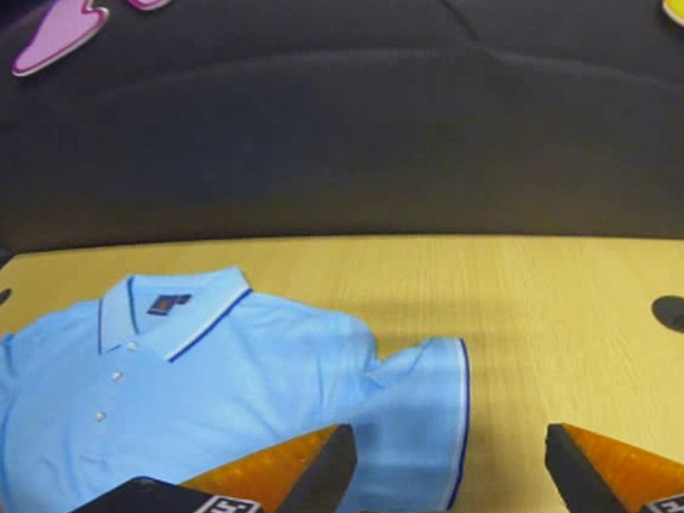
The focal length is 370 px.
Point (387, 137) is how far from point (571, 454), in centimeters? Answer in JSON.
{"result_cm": 27.2}
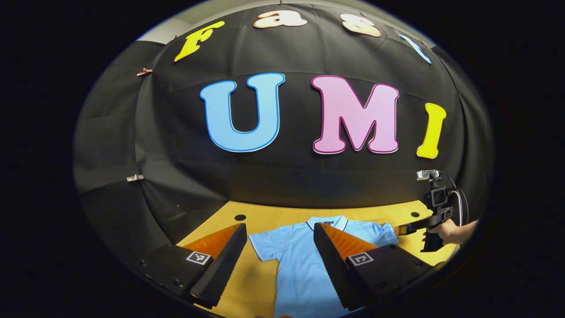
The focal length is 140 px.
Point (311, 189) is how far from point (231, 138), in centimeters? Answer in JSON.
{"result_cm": 37.5}
